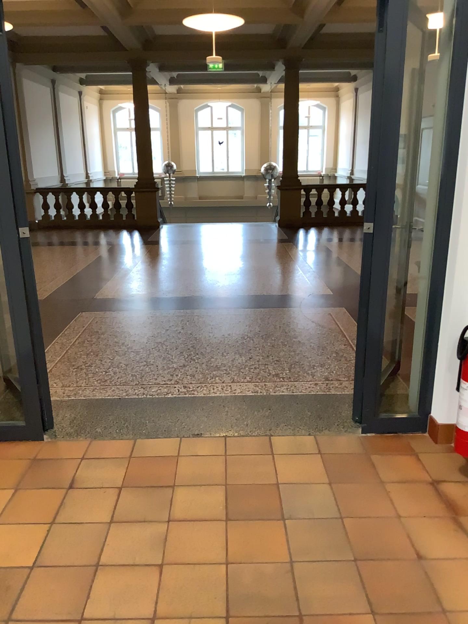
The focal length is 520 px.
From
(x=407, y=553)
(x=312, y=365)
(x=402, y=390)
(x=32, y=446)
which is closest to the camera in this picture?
(x=407, y=553)

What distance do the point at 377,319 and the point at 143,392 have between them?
1654mm

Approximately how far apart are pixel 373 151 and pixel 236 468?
68.7 inches

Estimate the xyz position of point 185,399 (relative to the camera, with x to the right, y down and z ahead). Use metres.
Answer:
(-0.31, 0.62, 3.40)

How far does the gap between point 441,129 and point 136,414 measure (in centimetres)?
237

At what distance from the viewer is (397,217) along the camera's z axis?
2.69 metres

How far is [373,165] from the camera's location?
8.60 ft

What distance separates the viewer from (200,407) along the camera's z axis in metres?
3.30

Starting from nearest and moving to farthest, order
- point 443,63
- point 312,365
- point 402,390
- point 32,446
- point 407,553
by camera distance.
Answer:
1. point 407,553
2. point 443,63
3. point 32,446
4. point 402,390
5. point 312,365

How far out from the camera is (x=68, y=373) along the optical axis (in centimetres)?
385

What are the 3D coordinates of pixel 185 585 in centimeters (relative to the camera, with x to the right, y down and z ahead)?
(-18, 104, 193)

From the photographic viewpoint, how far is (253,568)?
6.57 feet

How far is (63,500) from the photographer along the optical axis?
2396 millimetres

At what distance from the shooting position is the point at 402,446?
2832mm

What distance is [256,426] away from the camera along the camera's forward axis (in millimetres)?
3053

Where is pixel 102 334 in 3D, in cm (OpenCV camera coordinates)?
(-117, 26, 465)

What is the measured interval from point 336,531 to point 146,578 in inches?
31.6

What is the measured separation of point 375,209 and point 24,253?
1.81 m

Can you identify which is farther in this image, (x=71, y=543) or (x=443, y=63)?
(x=443, y=63)

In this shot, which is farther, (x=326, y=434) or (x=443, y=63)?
(x=326, y=434)

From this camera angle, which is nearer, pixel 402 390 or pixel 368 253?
pixel 368 253

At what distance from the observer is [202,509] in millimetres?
2338

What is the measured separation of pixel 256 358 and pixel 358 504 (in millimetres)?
1846
